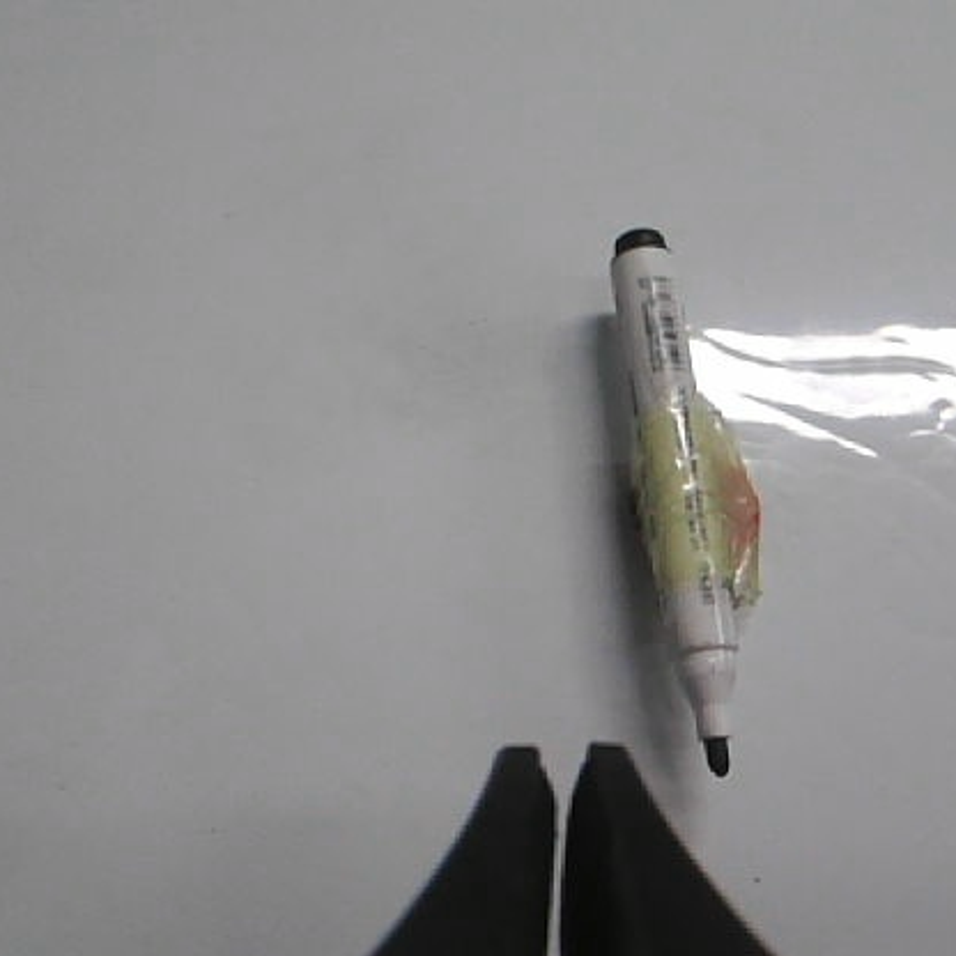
<question>Advance the TCP 11 cm along its approach direction: would it remain short of the marker at (690, 481)?</question>
<answer>Yes</answer>
<question>side-to-side offset of the marker at (690, 481) from fingertips
[centimetres] Just the number. Count right as positive.</question>
<answer>3.1</answer>
